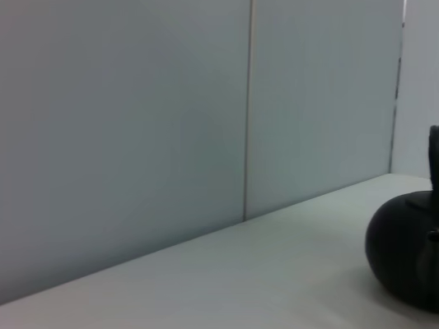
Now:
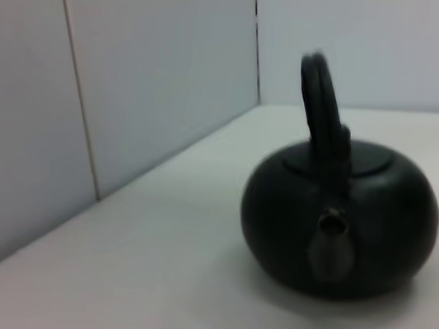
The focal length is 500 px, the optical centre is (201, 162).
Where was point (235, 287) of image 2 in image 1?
[354, 293]
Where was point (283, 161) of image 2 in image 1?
[406, 200]
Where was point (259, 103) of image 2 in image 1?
[390, 172]
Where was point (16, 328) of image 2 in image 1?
[191, 287]
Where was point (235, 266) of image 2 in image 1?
[356, 280]
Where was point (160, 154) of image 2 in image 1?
[297, 195]
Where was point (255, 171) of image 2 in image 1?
[382, 206]
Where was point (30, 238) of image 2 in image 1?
[196, 237]
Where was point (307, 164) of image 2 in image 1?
[425, 203]
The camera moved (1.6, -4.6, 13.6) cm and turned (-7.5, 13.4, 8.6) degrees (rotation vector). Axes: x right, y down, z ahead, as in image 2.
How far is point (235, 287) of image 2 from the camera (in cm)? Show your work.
In image 1: (354, 293)
Lens distortion: small
With the camera's turn undone = (354, 293) rotated by (7.5, -13.4, -8.6) degrees = (243, 207)
Shift in y = 207 - 287 = -80 px
Pixels from centre = 207 - 162 = 45 px
Depth = (focal length * move down - pixels from centre * move ahead) / shift = (500 * (-4.6) - 45 * 13.6) / (-80) = (-2300 - 612) / (-80) = -2912 / (-80) = 36.4 cm
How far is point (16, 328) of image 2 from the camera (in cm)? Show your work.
In image 1: (191, 287)
Lens distortion: small
With the camera's turn undone = (191, 287) rotated by (7.5, -13.4, -8.6) degrees = (88, 231)
Shift in y = 231 - 328 = -97 px
Pixels from centre = 231 - 162 = 69 px
Depth = (focal length * move down - pixels from centre * move ahead) / shift = (500 * (-4.6) - 69 * 13.6) / (-97) = (-2300 - 938.4) / (-97) = -3238.4 / (-97) = 33.4 cm
